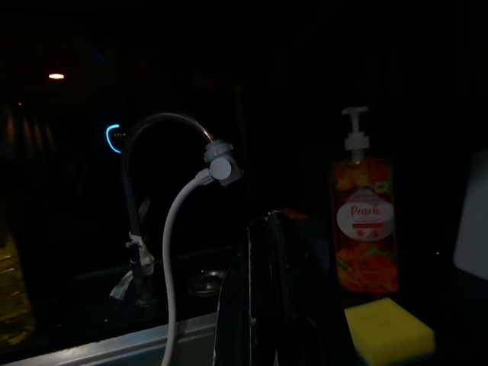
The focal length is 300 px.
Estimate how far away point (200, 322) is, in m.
0.47
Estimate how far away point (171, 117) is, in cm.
42.9
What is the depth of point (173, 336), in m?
0.44
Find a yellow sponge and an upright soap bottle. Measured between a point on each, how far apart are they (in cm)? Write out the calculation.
Yellow sponge: at (389, 328), depth ≈ 33.2 cm
Upright soap bottle: at (364, 220), depth ≈ 43.3 cm
Gap across the image ≈ 10.5 cm
Depth gap = 43.3 − 33.2 = 10.1 cm
Distance = √(gap across the image² + depth gap²) = √(10.5² + 10.1²) = 14.6 cm
